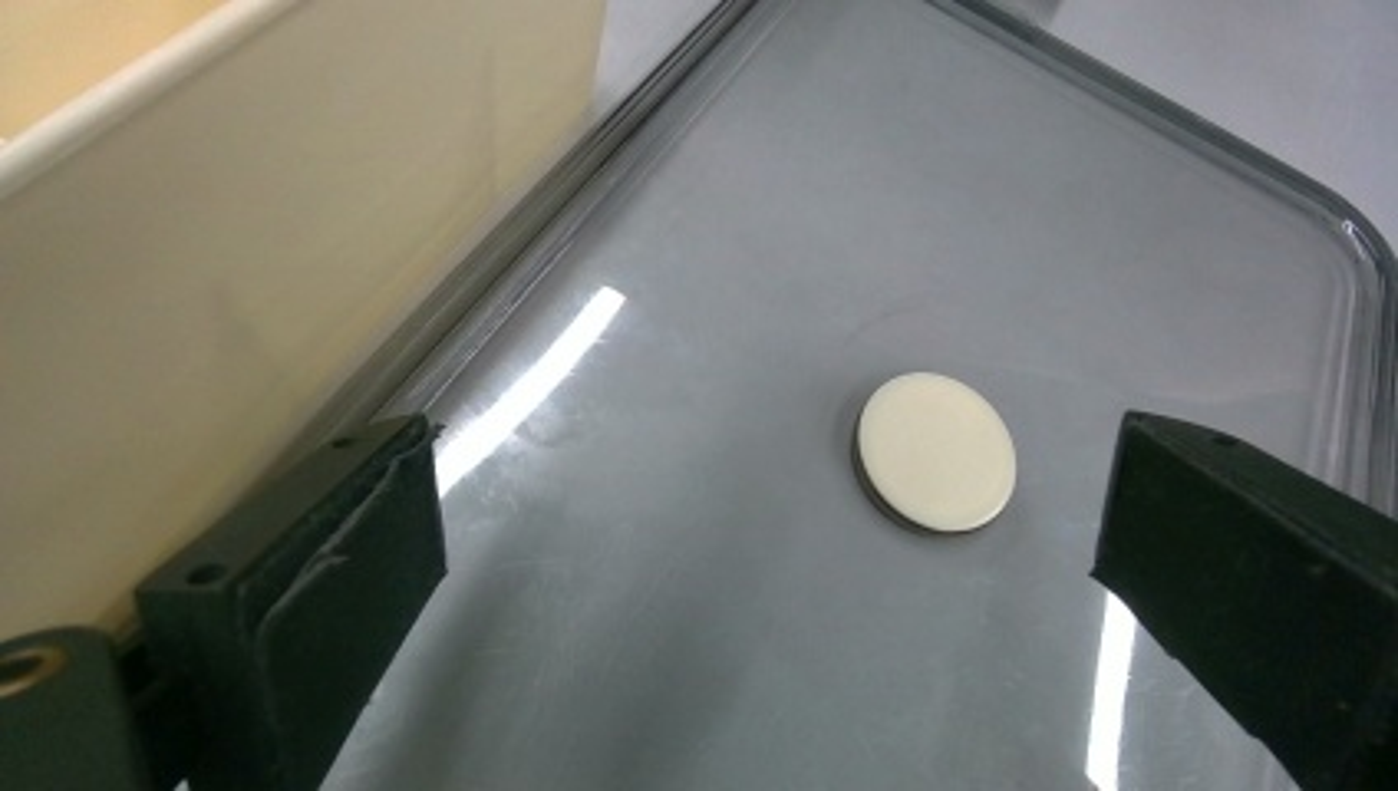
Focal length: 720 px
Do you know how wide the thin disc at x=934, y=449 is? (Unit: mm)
36
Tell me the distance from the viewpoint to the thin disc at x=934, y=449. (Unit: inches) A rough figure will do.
6
